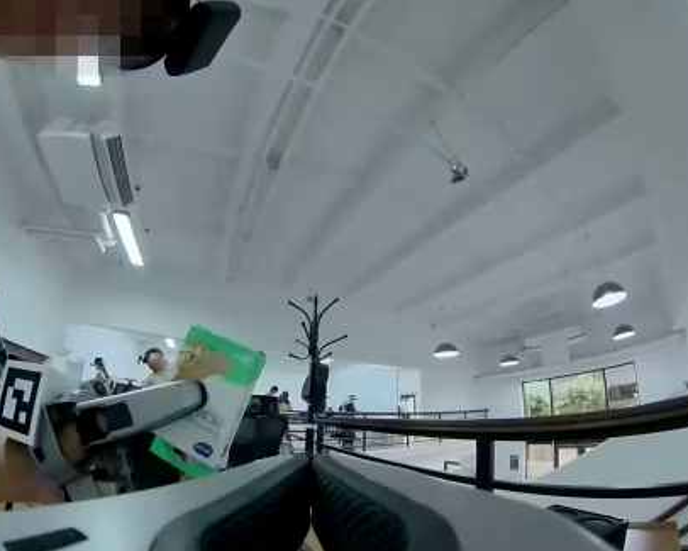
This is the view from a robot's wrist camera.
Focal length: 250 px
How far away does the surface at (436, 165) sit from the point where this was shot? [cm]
358 centimetres
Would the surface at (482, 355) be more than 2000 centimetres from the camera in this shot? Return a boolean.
false
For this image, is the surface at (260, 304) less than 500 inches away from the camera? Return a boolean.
true
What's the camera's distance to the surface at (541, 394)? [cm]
711 centimetres
